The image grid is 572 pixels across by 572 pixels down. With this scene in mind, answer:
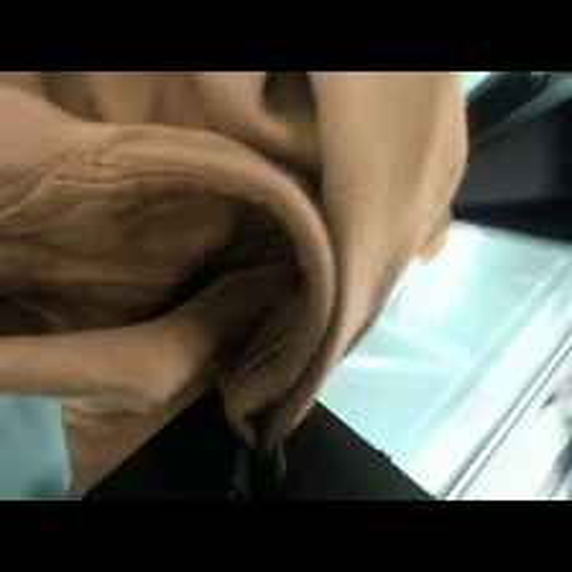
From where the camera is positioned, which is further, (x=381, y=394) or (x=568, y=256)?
(x=568, y=256)

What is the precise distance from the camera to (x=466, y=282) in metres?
0.386

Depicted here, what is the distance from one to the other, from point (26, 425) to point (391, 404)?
0.701 feet

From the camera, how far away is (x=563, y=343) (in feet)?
1.677

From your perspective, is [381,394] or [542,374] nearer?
[381,394]

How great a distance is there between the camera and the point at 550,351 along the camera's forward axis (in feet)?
1.635

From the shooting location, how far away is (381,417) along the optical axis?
1.143ft

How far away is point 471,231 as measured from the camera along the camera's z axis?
37.9 cm

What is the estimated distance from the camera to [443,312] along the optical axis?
37.4 centimetres

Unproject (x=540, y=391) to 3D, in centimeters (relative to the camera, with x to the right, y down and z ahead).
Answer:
(21.5, 7.6, 48.2)

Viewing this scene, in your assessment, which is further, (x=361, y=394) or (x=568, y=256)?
(x=568, y=256)

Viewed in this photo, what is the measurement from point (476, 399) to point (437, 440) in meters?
0.048

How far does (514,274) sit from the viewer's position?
430mm

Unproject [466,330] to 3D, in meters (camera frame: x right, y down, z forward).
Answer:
(0.129, 0.022, 0.397)

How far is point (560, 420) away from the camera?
0.530 m

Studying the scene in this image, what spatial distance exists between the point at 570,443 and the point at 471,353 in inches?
9.14

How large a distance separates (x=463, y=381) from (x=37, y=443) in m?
0.288

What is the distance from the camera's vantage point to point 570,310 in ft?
1.673

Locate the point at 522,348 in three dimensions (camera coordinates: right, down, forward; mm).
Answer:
(192, 39, 461)

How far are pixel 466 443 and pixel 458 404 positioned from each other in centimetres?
3.6

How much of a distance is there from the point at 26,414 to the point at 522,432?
0.390 meters
